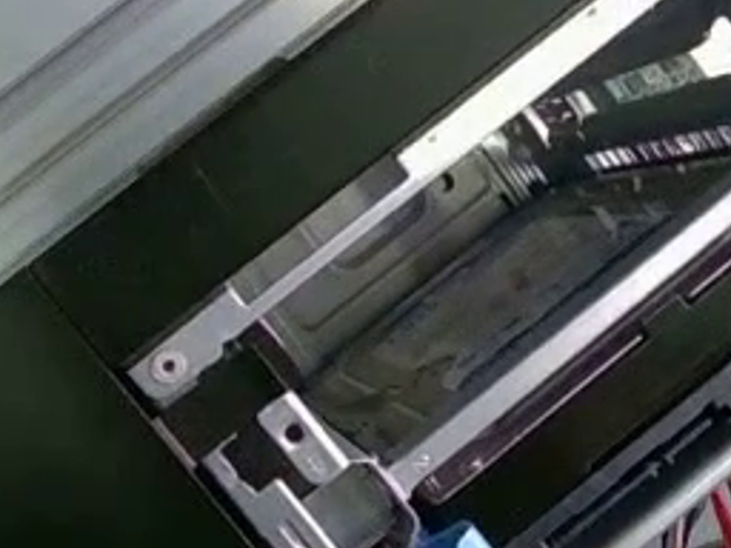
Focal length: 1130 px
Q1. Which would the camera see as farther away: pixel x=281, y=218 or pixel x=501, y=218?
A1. Pixel x=501, y=218.

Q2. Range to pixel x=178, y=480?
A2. 160 mm.

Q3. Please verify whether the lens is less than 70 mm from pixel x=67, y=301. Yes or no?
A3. No.

